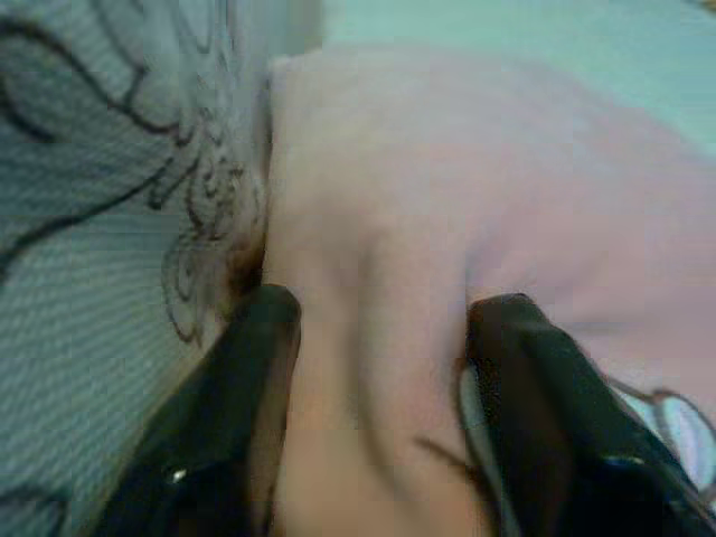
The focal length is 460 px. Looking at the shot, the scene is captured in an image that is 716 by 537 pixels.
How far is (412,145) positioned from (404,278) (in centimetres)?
5.8

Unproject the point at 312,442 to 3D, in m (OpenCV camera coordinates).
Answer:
(-0.009, 0.032, 0.086)

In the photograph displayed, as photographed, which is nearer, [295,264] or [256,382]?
[256,382]

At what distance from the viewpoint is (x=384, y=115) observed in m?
0.161

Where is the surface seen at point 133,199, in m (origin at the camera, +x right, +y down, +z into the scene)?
(-0.040, -0.013, 0.080)

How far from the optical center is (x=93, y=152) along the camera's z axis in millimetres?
68

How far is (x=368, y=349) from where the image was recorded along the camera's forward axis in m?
0.090

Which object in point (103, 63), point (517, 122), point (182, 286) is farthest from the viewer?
point (517, 122)

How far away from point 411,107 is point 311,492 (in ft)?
0.428

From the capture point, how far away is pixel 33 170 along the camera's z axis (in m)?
0.059

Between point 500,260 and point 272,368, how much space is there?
0.061 meters

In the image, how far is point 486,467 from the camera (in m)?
0.080

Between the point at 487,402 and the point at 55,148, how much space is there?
8.1cm

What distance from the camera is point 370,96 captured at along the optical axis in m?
0.176

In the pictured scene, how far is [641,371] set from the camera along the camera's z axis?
109 mm

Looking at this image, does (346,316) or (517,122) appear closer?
(346,316)

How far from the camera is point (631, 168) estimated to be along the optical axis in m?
0.157

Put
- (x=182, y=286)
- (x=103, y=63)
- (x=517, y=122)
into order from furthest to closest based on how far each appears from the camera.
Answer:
1. (x=517, y=122)
2. (x=182, y=286)
3. (x=103, y=63)

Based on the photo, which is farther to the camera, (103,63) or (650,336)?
(650,336)

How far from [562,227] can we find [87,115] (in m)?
0.107

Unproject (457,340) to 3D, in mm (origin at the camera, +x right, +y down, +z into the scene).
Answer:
(19, 14, 92)

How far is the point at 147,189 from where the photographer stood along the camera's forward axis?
80mm

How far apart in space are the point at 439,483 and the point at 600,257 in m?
0.076
